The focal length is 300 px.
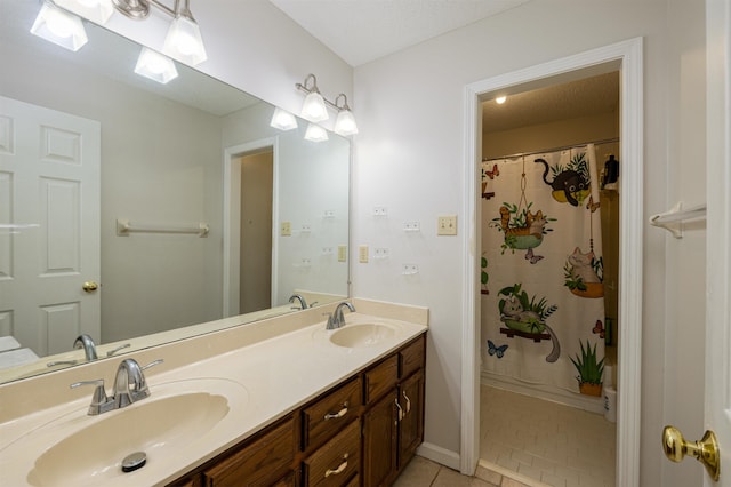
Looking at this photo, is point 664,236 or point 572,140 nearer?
point 664,236

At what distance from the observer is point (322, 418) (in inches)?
39.6

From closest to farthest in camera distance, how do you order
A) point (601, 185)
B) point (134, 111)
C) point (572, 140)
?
point (134, 111) < point (601, 185) < point (572, 140)

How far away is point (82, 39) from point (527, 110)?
290 cm

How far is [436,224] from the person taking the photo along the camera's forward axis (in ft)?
5.66

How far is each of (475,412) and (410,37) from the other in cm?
217

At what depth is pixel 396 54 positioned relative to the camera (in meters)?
1.86

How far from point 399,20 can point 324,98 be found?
0.58 meters

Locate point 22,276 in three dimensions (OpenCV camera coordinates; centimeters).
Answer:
(-99, 9, 86)

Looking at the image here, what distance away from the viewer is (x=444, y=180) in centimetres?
170

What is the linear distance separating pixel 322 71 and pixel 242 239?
44.8 inches

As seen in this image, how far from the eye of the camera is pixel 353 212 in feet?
6.71

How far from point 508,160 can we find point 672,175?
1517 mm

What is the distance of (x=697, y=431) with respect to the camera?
0.82 metres

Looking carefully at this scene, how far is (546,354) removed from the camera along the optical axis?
2.44m

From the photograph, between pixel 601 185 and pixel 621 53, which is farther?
pixel 601 185

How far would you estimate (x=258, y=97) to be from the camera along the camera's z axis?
1.45 meters

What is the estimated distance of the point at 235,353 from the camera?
1.29 metres

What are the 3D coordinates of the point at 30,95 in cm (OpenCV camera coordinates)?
(-97, -43, 86)

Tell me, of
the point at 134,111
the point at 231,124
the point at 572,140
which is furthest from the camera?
the point at 572,140

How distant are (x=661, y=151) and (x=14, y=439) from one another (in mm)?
2270

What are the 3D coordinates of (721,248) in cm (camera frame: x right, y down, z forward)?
(54, 1, 45)

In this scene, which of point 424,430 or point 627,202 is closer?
point 627,202
